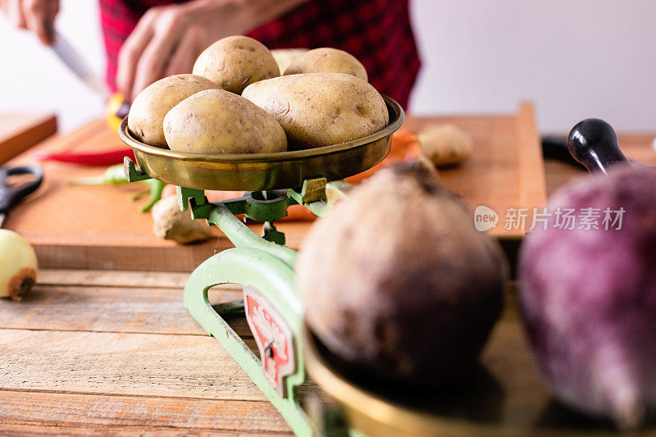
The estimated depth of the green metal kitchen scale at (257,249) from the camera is 609 mm.
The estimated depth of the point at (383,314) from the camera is 463 mm.
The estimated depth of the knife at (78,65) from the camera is 960 mm.
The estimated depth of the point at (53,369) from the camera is 666 mm.
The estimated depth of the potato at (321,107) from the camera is 626 mm.
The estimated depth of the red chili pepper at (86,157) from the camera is 1021 mm.
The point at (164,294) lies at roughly 766 mm from the camera.
